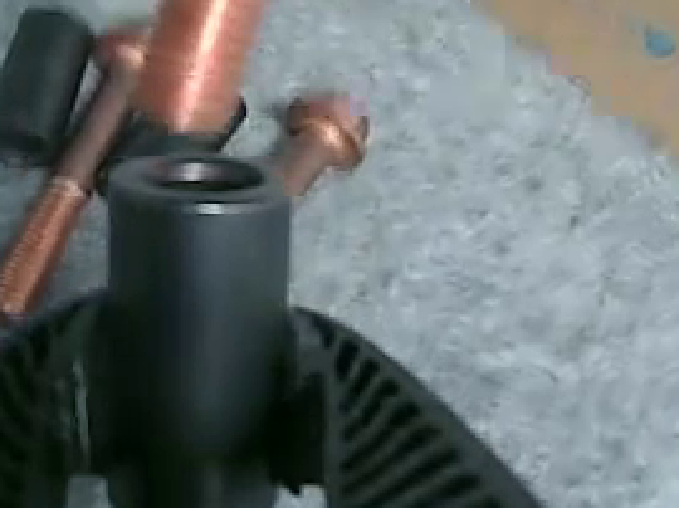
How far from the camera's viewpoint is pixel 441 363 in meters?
0.238

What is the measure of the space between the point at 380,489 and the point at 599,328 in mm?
156

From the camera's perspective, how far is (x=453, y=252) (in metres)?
0.252

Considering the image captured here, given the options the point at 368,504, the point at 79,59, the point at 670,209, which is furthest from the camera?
the point at 670,209

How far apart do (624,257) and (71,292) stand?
12.2 cm

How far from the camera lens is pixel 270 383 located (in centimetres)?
11.6

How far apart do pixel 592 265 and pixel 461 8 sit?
0.255 ft

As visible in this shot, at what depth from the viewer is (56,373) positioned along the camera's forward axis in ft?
0.354

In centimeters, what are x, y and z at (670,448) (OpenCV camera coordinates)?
(6.5, 3.8, 23.7)

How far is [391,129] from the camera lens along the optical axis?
0.874ft

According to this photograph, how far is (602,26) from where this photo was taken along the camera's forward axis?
10.56 inches

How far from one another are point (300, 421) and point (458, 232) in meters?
0.144

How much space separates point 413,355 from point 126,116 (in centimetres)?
8.0

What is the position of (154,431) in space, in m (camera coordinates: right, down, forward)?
(-0.018, 0.017, 0.112)

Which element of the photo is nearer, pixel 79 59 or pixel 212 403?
pixel 212 403

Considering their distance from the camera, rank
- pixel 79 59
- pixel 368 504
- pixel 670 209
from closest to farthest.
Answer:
pixel 368 504 → pixel 79 59 → pixel 670 209

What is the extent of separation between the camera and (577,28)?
27.4 centimetres

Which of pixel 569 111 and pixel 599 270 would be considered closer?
pixel 599 270

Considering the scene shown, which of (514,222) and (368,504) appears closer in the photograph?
(368,504)

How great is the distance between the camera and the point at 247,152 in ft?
0.838

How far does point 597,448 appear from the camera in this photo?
0.769 ft

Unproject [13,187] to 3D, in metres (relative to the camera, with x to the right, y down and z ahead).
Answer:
(-0.070, -0.014, 0.240)

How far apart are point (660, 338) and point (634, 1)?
75 millimetres
